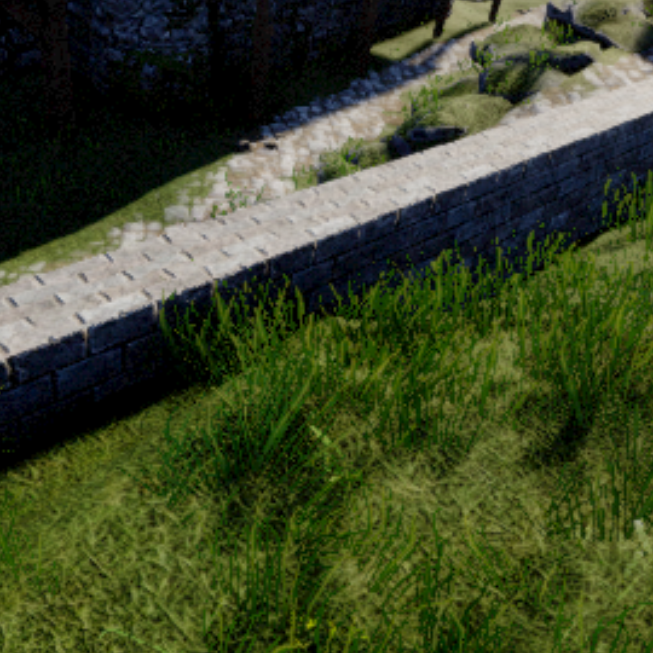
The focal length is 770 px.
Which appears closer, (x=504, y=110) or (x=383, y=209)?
(x=383, y=209)

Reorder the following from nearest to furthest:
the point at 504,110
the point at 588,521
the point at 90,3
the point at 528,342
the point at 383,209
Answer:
the point at 588,521, the point at 528,342, the point at 383,209, the point at 504,110, the point at 90,3

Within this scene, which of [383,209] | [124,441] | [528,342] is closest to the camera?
[124,441]

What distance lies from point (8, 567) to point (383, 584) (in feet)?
4.34

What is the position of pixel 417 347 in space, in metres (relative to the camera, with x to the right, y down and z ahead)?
(0.49, 0.12, 4.07)

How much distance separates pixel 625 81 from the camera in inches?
572

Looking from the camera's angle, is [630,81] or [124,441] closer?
[124,441]

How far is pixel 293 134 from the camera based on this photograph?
16020mm

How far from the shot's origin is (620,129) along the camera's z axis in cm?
695

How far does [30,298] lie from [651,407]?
298cm

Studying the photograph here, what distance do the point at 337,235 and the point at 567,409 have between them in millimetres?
1827

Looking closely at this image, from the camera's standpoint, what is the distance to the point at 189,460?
113 inches

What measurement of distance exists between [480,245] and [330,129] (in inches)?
431

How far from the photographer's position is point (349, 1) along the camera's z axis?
20.9 m

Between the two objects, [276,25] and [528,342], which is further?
[276,25]

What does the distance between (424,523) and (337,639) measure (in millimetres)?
630

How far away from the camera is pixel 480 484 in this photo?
10.6 feet

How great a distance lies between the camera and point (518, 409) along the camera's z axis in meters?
3.59

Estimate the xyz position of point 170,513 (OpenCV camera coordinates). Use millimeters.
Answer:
(-576, 707, 2904)

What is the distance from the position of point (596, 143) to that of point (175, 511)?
17.5 feet

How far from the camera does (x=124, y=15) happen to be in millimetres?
15531

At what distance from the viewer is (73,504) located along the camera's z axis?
9.84ft

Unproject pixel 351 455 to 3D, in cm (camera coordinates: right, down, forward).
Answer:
(11, 55, 323)
